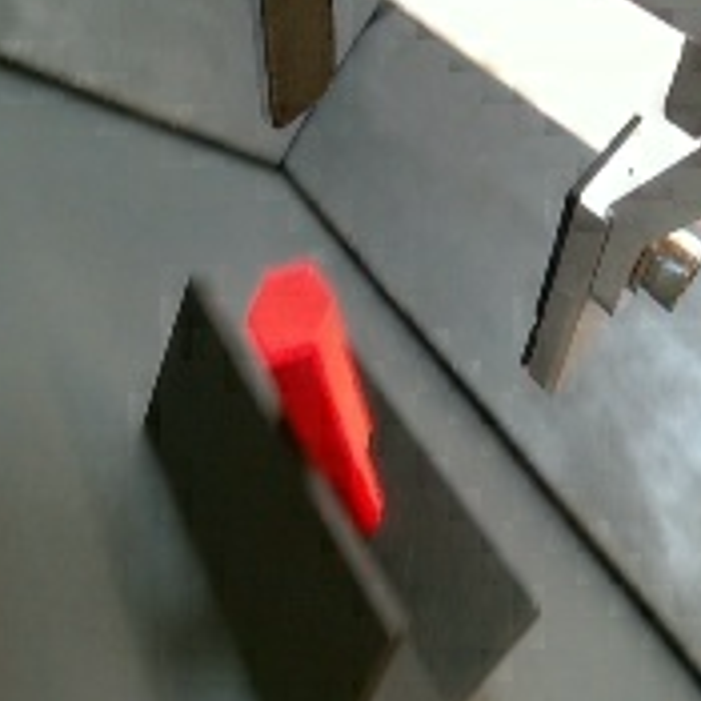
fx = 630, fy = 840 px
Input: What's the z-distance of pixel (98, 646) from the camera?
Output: 16.5 centimeters.
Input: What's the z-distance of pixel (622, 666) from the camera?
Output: 28.3 centimeters.
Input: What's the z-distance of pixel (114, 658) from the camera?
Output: 16.5 centimeters.
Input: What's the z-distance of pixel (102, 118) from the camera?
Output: 43.4 centimeters.
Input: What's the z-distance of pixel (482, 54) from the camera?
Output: 63.7 centimeters.
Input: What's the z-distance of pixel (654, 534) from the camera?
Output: 33.8 centimeters.
